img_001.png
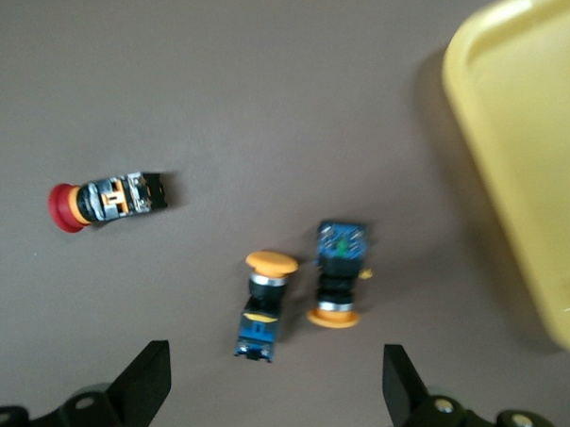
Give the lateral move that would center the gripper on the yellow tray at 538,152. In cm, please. right: 19.4
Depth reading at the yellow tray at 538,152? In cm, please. 28.1
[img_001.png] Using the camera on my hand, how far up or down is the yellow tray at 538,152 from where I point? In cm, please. up: 9.8
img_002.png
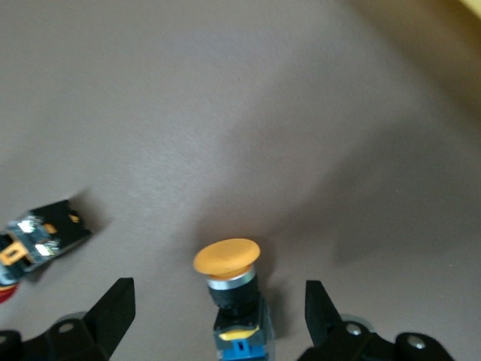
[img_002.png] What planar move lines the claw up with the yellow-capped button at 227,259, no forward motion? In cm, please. right: 0.2; up: 1.6
